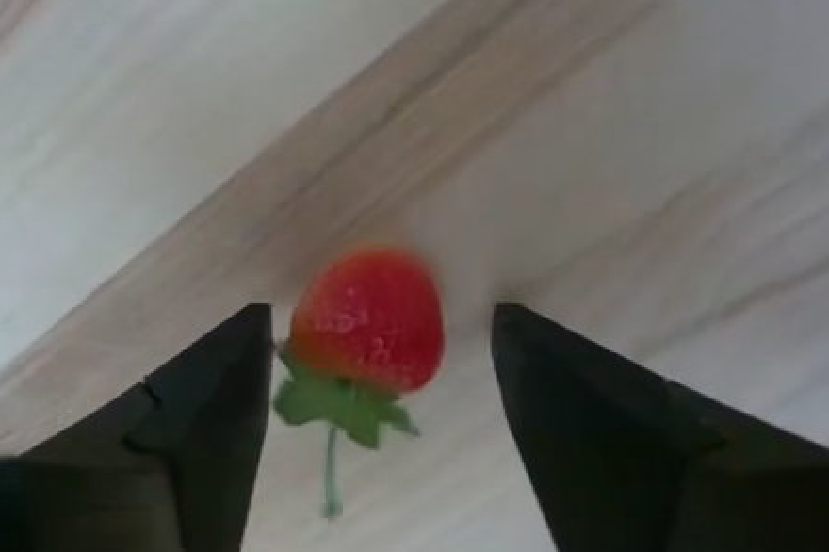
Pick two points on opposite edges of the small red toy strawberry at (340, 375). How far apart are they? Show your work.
Real span: about 2.1 cm
Endpoints: (281, 356), (399, 395)
Span in pixels = sqrt((399 - 281)^2 + (395 - 356)^2) = 124 px
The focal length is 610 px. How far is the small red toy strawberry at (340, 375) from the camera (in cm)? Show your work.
Distance from the camera = focal length * real span / span in pixels = 610 * 2.1 / 124 = 10.3 cm
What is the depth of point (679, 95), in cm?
9.2
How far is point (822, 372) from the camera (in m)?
0.10
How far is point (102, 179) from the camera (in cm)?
11.0
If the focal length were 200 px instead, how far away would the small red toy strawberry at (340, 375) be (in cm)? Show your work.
Distance from the camera = focal length * real span / span in pixels = 200 * 2.1 / 124 = 3.4 cm
